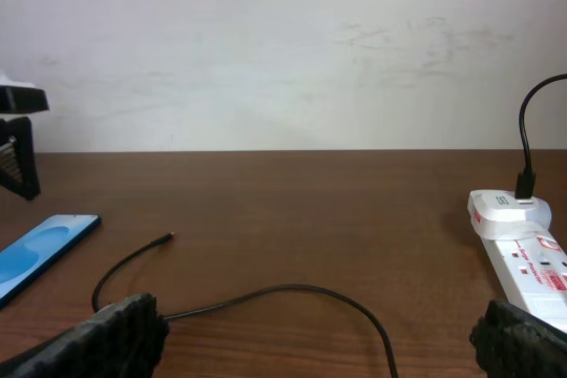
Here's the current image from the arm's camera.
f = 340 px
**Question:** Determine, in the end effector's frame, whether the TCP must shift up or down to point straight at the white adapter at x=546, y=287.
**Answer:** Down.

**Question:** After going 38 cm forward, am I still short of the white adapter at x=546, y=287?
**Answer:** No.

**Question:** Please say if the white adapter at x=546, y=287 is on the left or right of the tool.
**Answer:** Right.

